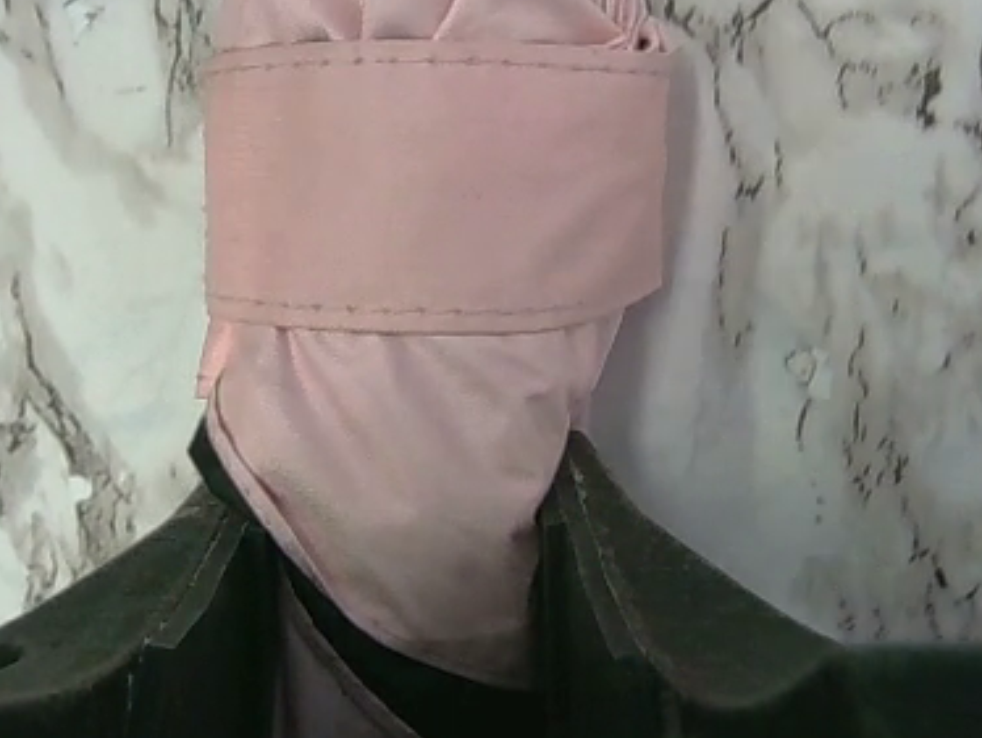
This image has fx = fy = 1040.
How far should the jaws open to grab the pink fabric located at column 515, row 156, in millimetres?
30 millimetres
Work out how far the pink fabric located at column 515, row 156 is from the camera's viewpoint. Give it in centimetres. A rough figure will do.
11 centimetres
